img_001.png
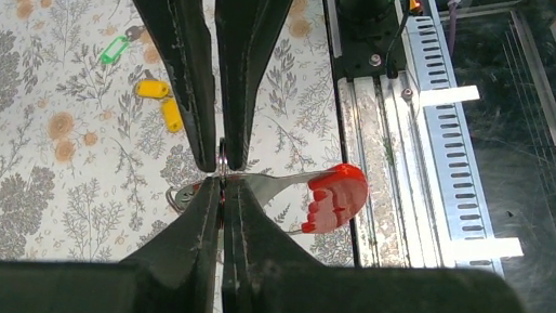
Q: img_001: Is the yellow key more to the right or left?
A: Left.
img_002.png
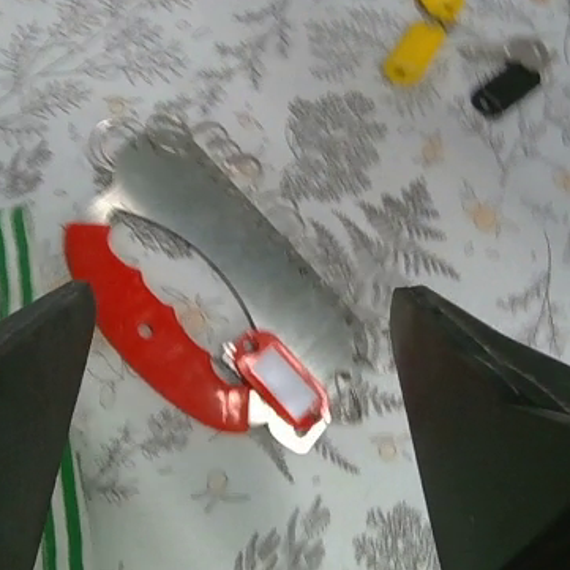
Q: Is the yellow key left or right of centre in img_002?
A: Right.
